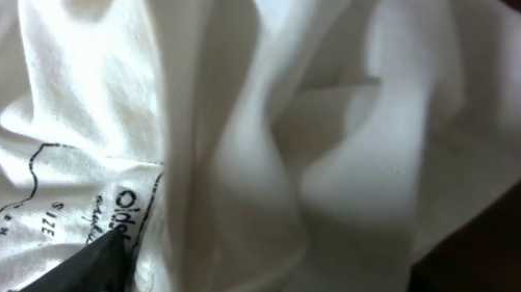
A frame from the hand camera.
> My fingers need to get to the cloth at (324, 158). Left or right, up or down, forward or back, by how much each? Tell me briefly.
That's 2.4 centimeters right, 2.8 centimeters up and 0.8 centimeters forward.
